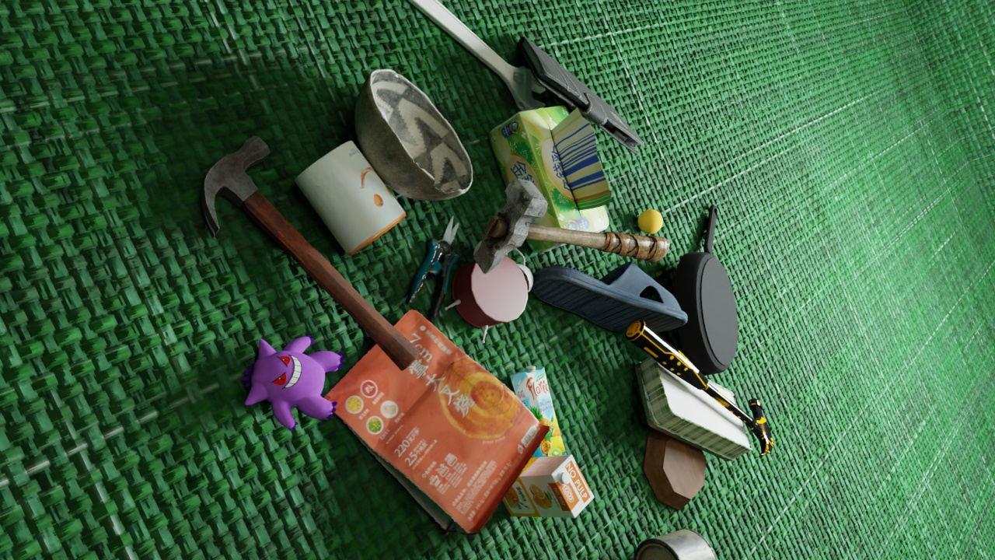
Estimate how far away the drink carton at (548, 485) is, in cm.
85.6
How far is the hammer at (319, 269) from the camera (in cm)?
78.4
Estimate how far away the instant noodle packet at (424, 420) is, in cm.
82.7
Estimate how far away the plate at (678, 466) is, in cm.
108.7
